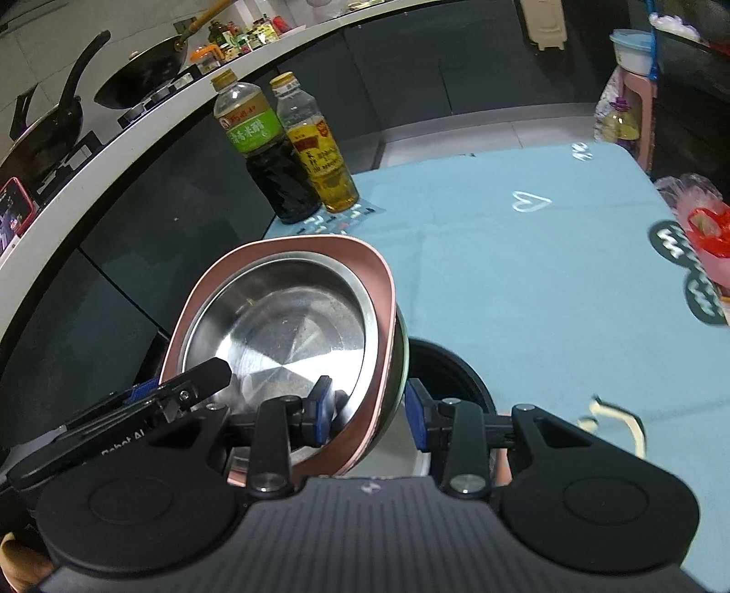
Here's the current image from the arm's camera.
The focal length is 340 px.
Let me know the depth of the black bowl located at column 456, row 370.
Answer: About 24.1 centimetres.
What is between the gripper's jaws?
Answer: The gripper's jaws are around the edge of a tilted stack of bowls or dishes.
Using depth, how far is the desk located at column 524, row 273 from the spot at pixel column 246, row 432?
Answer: Close to 31.6 centimetres.
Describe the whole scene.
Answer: A black gripper reaches over a light blue surface in what looks like a kitchen, with a metal dish and a pink bowl stacked in front of it. Two bottles with yellow caps stand further back, one with dark liquid and one with golden liquid. A curved pale counter with dark pans on it runs along the left, and there is a pink stool and plastic bags on the right.
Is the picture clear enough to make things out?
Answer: Yes, the scene is evenly lit and mostly in focus, though the small items in the background are less sharp.
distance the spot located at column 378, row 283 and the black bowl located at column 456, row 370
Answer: Somewhere around 11.4 centimetres.
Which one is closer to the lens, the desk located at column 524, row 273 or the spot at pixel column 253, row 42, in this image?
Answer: The nearer one is the desk located at column 524, row 273.
